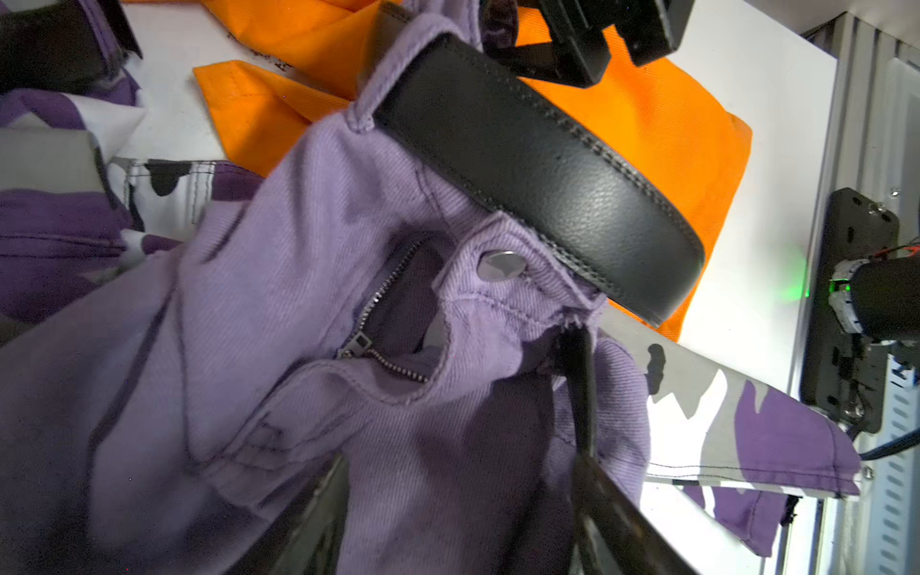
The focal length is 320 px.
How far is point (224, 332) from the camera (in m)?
0.100
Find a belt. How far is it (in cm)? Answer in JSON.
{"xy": [537, 164], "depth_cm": 8.0}
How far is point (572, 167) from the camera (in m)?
0.079
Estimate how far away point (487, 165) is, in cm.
8.2
